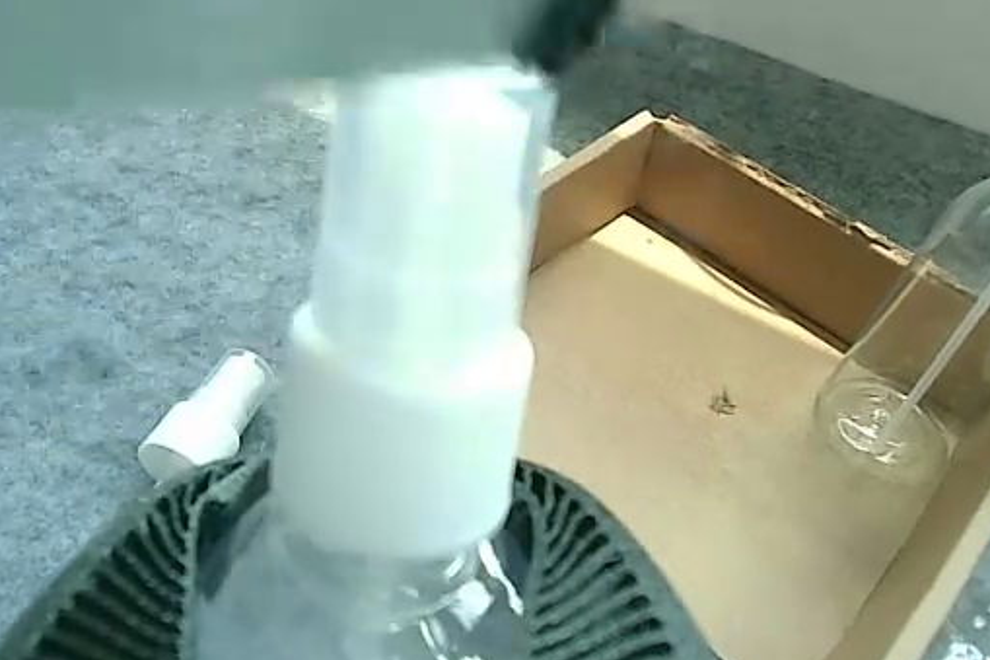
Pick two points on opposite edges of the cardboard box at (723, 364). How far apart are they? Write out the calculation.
Actual size ≈ 16.2 cm
Edges: (558, 166), (939, 623)
Apparent size = √((939 − 558)² + (623 − 166)²) = 595 px
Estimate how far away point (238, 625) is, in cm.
10.0
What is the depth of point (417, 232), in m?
0.085
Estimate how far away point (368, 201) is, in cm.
8.5
